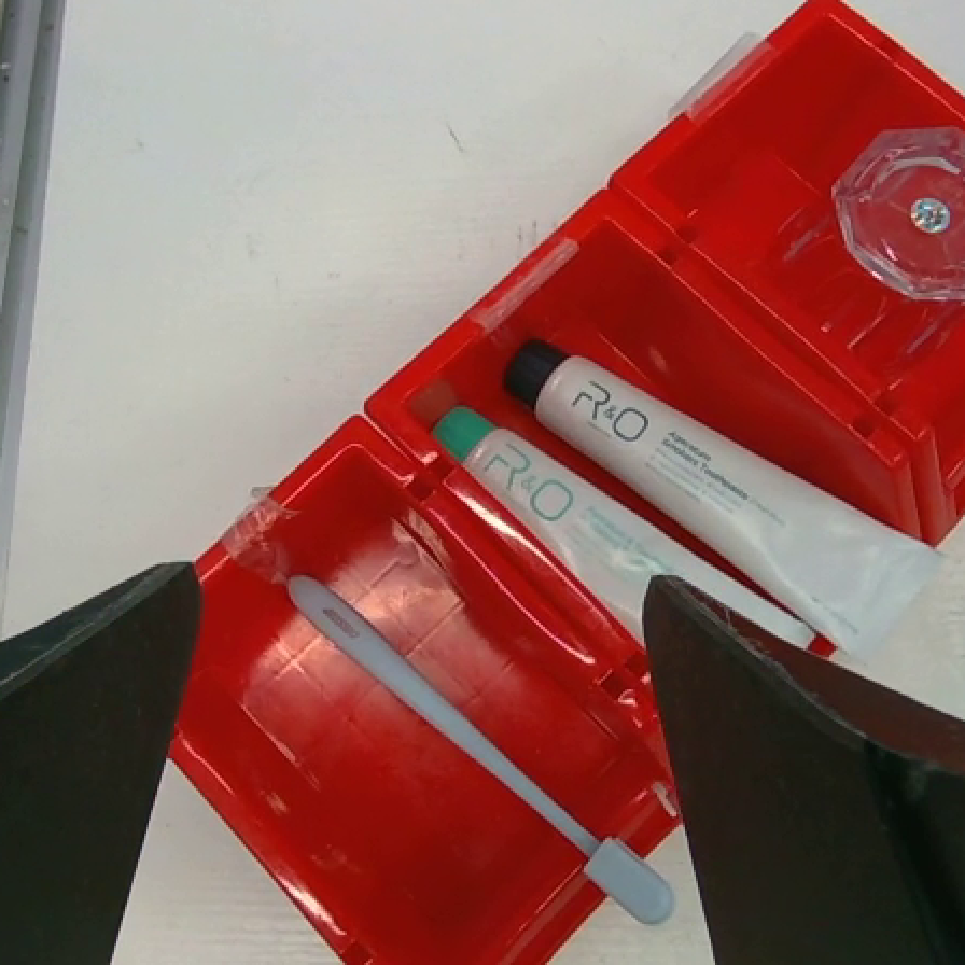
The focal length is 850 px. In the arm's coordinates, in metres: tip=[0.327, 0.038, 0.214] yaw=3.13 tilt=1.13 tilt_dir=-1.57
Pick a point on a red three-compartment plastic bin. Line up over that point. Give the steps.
Red three-compartment plastic bin: pixel (442, 890)
Going straight down, the gripper lands at: (445, 655)
Gap right in the picture ≈ 0.000 m
Gap up in the picture ≈ -0.088 m
Picture right, in the arm's axes = (cos(yaw), sin(yaw)) = (cos(3.13), sin(3.13)) = (-1.000, 0.012)
Picture up, in the arm's axes = (-sin(yaw), cos(yaw)) = (-0.012, -1.000)
Move = gap right × picture right + gap up × picture up = 0.000 × (-1.000, 0.012) + (-0.088) × (-0.012, -1.000) = (0.001, 0.088) m
Target = tip + move = (0.327, 0.038) + (0.001, 0.088) = (0.328, 0.126) m
Length of the move = √(0.001² + 0.088²) = 0.088 m
Lined up before moving (within 0.02 m)? 0.088 ≥ 0.02, so no
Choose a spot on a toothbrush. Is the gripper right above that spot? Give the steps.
Toothbrush: pixel (614, 869)
Going straight down, the gripper lands at: (445, 655)
Gap right in the picture ≈ 0.056 m
Gap up in the picture ≈ -0.069 m
Picture right, in the arm's axes = (cos(yaw), sin(yaw)) = (cos(3.13), sin(3.13)) = (-1.000, 0.012)
Picture up, in the arm's axes = (-sin(yaw), cos(yaw)) = (-0.012, -1.000)
Move = gap right × picture right + gap up × picture up = 0.056 × (-1.000, 0.012) + (-0.069) × (-0.012, -1.000) = (-0.055, 0.070) m
Target = tip + move = (0.327, 0.038) + (-0.055, 0.070) = (0.272, 0.108) m
Length of the move = √((-0.055)² + 0.070²) = 0.089 m
Lined up (within 0.02 m)? 0.089 ≥ 0.02, so no
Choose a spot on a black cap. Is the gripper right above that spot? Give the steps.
Black cap: pixel (539, 358)
Going straight down, the gripper lands at: (445, 655)
Gap right in the picture ≈ 0.036 m
Gap up in the picture ≈ 0.112 m
Picture right, in the arm's axes = (cos(yaw), sin(yaw)) = (cos(3.13), sin(3.13)) = (-1.000, 0.012)
Picture up, in the arm's axes = (-sin(yaw), cos(yaw)) = (-0.012, -1.000)
Move = gap right × picture right + gap up × picture up = 0.036 × (-1.000, 0.012) + 0.112 × (-0.012, -1.000) = (-0.037, -0.112) m
Target = tip + move = (0.327, 0.038) + (-0.037, -0.112) = (0.290, -0.074) m
Length of the move = √((-0.037)² + (-0.112)²) = 0.118 m
Lined up (within 0.02 m)? 0.118 ≥ 0.02, so no
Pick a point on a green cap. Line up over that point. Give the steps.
Green cap: pixel (462, 429)
Going straight down, the gripper lands at: (445, 655)
Gap right in the picture ≈ 0.006 m
Gap up in the picture ≈ 0.084 m
Picture right, in the arm's axes = (cos(yaw), sin(yaw)) = (cos(3.13), sin(3.13)) = (-1.000, 0.012)
Picture up, in the arm's axes = (-sin(yaw), cos(yaw)) = (-0.012, -1.000)
Move = gap right × picture right + gap up × picture up = 0.006 × (-1.000, 0.012) + 0.084 × (-0.012, -1.000) = (-0.007, -0.084) m
Target = tip + move = (0.327, 0.038) + (-0.007, -0.084) = (0.320, -0.046) m
Length of the move = √((-0.007)² + (-0.084)²) = 0.084 m
Lined up before moving (within 0.02 m)? 0.084 ≥ 0.02, so no
